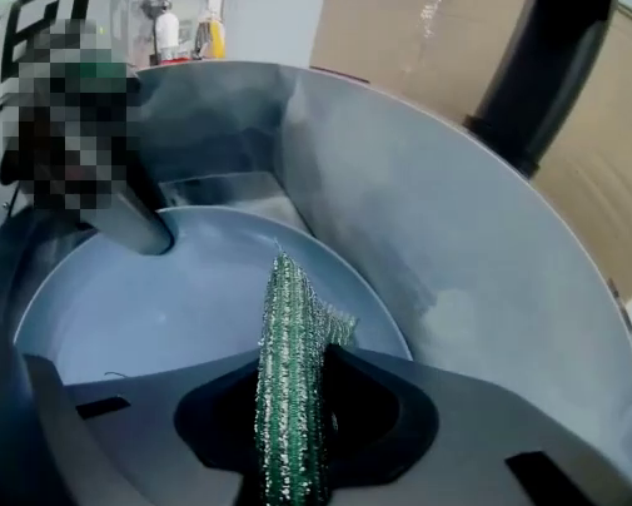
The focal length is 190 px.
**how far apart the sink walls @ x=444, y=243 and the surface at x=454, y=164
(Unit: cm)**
3.3

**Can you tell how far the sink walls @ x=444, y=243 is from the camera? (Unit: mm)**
74

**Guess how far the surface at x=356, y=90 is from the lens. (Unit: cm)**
8.7

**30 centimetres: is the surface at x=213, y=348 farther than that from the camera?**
Nope

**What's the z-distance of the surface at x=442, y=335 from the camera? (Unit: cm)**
8.3

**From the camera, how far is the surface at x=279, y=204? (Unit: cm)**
20.9

